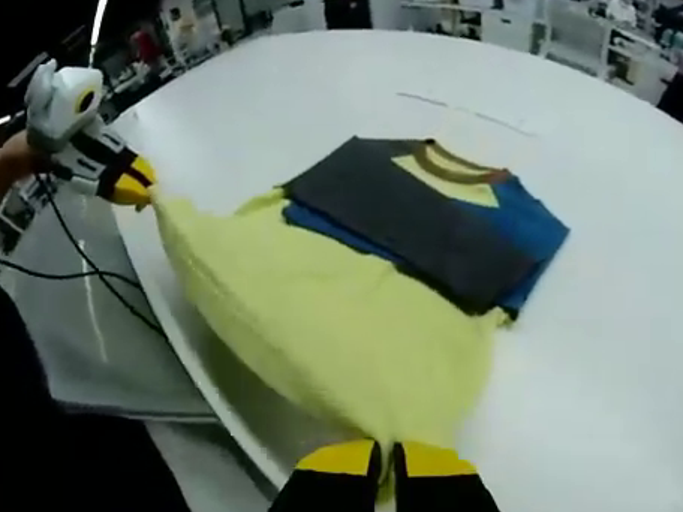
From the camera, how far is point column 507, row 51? 765 millimetres
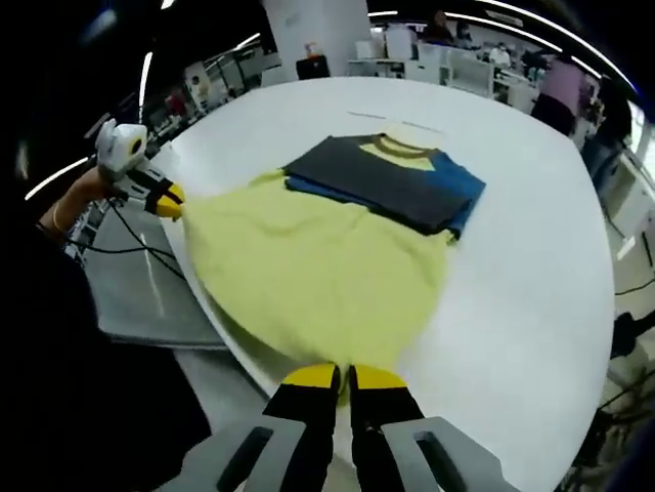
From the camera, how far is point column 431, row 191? 274 millimetres
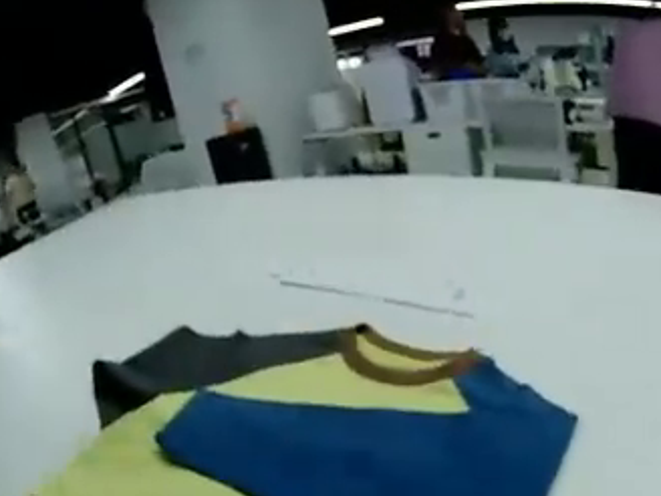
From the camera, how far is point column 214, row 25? 2828 millimetres
